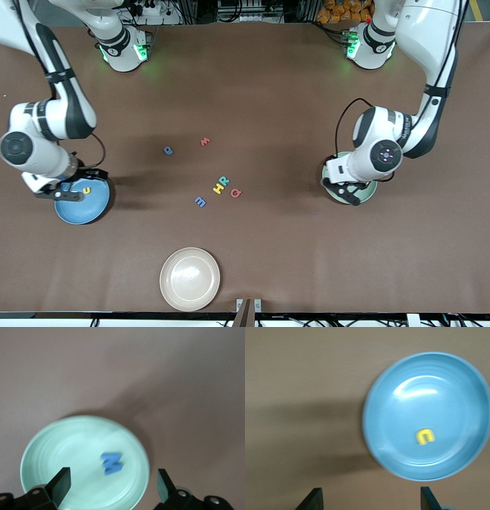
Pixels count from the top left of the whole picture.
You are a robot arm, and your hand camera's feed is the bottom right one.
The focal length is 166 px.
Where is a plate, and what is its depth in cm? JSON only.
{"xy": [446, 411], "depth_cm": 26.8}
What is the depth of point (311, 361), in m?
0.239
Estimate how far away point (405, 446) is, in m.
0.274
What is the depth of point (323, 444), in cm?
26.6
